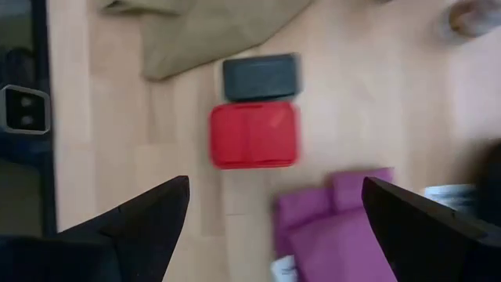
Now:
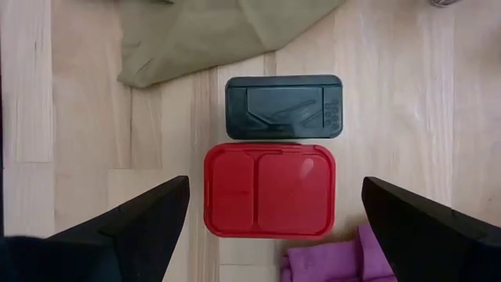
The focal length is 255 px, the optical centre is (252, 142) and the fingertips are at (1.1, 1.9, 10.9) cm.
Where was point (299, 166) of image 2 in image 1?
[273, 115]
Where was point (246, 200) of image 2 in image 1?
[239, 140]
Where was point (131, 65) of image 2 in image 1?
[150, 63]
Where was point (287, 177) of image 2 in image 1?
[265, 122]
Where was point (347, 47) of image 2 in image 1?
[316, 38]
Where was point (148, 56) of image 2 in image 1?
[162, 56]
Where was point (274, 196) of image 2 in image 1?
[258, 136]
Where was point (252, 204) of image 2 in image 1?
[243, 142]
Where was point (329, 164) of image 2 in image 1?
[292, 113]
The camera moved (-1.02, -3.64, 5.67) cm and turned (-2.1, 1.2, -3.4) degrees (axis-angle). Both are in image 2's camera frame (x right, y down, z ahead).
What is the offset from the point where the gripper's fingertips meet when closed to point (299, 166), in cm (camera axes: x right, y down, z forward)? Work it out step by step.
Same point in image 1: (273, 115)
Lens distortion: small
Without the rotation = (273, 115) rotated by (2.1, -1.2, 3.4) degrees = (270, 107)
Parallax in y = 107 − 166 = -59 px
Pixels from centre = 107 − 142 = -35 px
Depth = (focal length × move down − pixels from centre × move ahead) / parallax = (255 × (-3.64) − (-35) × 5.67) / (-59) = (-928.2 − (-198.45)) / (-59) = -729.75 / (-59) = 12.4 cm
Right of the camera = (x − centre x) × depth / focal length = (299 − 252) × 12.4 / 255 = 2.3 cm
Down from the camera = (y − centre y) × depth / focal length = (166 − 142) × 12.4 / 255 = 1.2 cm
Offset = (right, down, depth) − fingertips = (2.3, 1.2, 12.4) − (1.1, 1.9, 10.9) = (1.2, -0.7, 1.5) cm
Between the fingers? no
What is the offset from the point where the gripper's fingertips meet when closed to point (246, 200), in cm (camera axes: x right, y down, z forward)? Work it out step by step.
Same point in image 1: (239, 140)
Lens distortion: small
Without the rotation = (239, 140) rotated by (2.1, -1.2, 3.4) degrees = (234, 130)
Parallax in y = 130 − 200 = -70 px
Pixels from centre = 130 − 142 = -12 px
Depth = (focal length × move down − pixels from centre × move ahead) / parallax = (255 × (-3.64) − (-12) × 5.67) / (-70) = (-928.2 − (-68.04)) / (-70) = -860.16 / (-70) = 12.3 cm
Right of the camera = (x − centre x) × depth / focal length = (246 − 252) × 12.3 / 255 = -0.3 cm
Down from the camera = (y − centre y) × depth / focal length = (200 − 142) × 12.3 / 255 = 2.8 cm
Offset = (right, down, depth) − fingertips = (-0.3, 2.8, 12.3) − (1.1, 1.9, 10.9) = (-1.4, 0.9, 1.4) cm
Between the fingers? maybe
